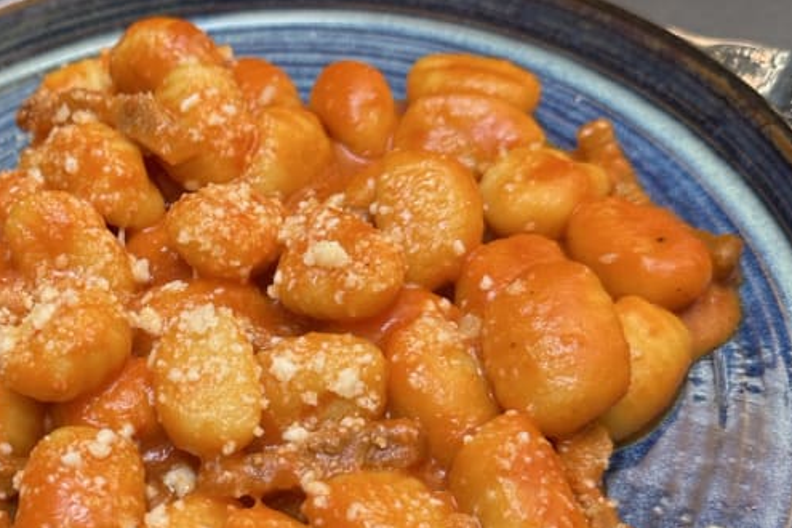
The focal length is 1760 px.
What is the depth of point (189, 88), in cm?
43.2
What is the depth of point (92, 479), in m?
0.366
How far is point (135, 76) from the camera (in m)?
0.446
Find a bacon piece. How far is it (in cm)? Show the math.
Position in the image: (314, 458)
Endpoints: (197, 482), (423, 436)
Apparent span = √((423 − 197)² + (482 − 436)²) = 231 px
Physical span ≈ 4.9 cm
Depth = focal length × physical span / apparent span = 1760 × 4.9 / 231 = 37.3 cm
